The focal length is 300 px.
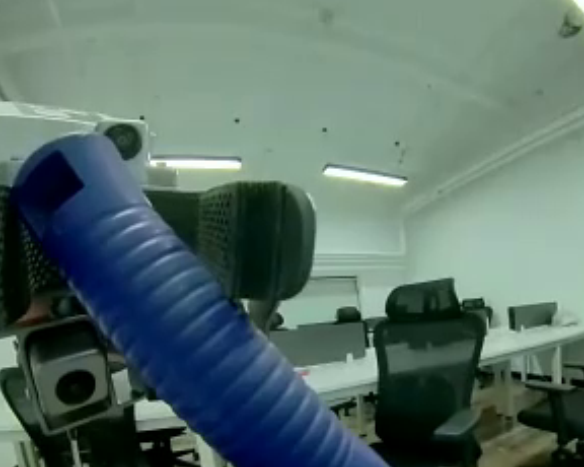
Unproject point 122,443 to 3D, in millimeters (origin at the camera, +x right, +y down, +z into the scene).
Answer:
(-797, 851, 1097)

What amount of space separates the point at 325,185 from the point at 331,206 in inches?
15.76

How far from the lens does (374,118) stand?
4387mm

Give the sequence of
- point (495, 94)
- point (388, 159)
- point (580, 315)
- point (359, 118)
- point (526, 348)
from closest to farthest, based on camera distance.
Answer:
point (526, 348), point (580, 315), point (495, 94), point (359, 118), point (388, 159)

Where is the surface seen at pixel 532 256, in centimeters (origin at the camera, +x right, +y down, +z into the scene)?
(321.7, 14.0, 341.7)

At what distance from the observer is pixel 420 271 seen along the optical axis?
5.68 metres

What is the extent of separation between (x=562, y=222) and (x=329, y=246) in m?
3.84

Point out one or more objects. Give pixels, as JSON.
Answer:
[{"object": "blue ribbed grip", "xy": [220, 354]}]

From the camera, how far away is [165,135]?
459.6 centimetres

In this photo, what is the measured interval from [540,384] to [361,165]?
4.90 metres

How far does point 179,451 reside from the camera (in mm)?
2391

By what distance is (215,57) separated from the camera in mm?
3400

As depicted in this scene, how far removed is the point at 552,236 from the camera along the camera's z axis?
3.16m

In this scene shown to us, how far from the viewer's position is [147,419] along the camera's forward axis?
118.5 cm

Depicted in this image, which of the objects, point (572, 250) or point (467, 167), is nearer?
point (572, 250)

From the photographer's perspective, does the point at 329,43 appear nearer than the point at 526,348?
No

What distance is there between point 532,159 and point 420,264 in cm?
286.6

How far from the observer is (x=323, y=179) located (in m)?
5.95
